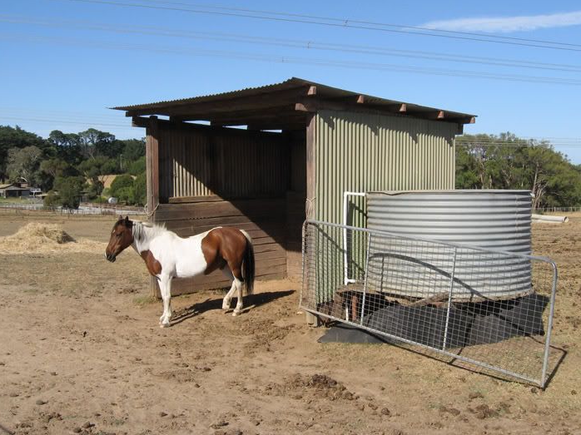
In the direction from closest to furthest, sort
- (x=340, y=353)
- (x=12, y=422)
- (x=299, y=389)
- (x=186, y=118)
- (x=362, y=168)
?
(x=12, y=422), (x=299, y=389), (x=340, y=353), (x=362, y=168), (x=186, y=118)

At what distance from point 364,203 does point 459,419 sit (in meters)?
3.92

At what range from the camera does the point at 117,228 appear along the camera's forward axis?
8310 mm

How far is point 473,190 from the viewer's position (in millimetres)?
6716

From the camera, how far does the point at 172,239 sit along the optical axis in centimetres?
844

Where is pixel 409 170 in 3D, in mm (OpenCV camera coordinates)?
(1987, -777, 9023)

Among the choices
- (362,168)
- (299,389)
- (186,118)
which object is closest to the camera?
(299,389)

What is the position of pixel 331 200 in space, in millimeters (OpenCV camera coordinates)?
(581, -247, 7651)

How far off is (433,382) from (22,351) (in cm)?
483

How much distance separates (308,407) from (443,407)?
3.94ft

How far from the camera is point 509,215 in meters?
6.83

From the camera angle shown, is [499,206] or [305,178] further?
[305,178]

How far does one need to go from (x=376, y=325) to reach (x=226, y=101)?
4127 millimetres

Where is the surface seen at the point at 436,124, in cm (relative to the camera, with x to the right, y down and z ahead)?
(260, -166, 963)

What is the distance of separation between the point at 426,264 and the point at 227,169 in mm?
5357

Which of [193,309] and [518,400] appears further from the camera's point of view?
[193,309]

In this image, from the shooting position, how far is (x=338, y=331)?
6889 mm

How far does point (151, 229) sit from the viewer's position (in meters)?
8.40

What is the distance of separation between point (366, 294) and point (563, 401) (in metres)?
2.97

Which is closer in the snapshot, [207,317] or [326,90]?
[326,90]

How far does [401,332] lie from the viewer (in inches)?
256

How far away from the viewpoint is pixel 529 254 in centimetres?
758

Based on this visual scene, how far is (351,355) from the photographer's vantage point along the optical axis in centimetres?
637
